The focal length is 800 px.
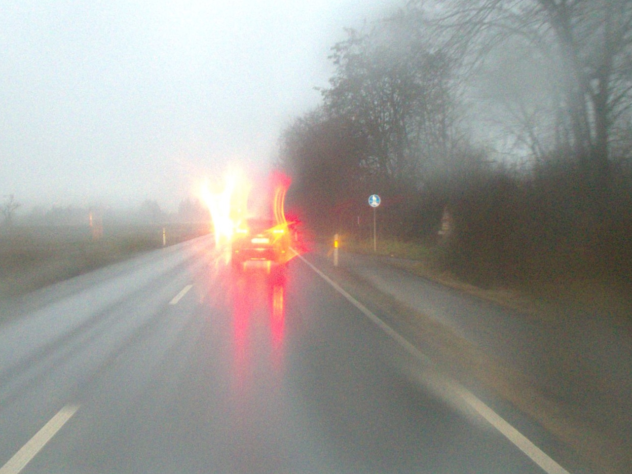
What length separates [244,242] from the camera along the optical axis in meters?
23.2

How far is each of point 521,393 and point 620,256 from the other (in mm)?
7685

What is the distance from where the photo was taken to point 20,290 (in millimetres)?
19603

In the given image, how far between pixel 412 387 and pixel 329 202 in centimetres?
3419

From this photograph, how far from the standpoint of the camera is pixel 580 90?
88.0 feet

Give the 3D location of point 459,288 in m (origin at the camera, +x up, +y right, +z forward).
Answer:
(-1.29, 3.77, 21.22)

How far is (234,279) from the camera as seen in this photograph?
2332 cm

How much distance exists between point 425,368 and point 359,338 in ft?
108

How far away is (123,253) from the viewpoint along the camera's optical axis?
42.7 meters

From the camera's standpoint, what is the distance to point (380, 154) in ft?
136

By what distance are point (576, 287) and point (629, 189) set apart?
3242 millimetres

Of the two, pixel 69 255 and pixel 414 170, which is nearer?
pixel 69 255

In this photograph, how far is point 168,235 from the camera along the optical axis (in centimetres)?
5047

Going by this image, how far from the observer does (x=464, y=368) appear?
29.4ft

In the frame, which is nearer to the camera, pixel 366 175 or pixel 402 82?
pixel 366 175

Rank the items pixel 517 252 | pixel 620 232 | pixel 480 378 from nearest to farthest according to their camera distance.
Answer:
pixel 480 378 → pixel 620 232 → pixel 517 252

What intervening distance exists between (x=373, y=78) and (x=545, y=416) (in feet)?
140

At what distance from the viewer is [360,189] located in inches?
1636

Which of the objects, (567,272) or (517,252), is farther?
(517,252)

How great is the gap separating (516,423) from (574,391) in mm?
2060

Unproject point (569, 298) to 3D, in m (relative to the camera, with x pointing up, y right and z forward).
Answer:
(-1.22, 5.28, 16.92)

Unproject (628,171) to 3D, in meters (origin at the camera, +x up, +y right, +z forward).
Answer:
(1.11, 5.48, 14.27)

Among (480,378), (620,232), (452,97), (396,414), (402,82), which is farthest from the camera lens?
(402,82)
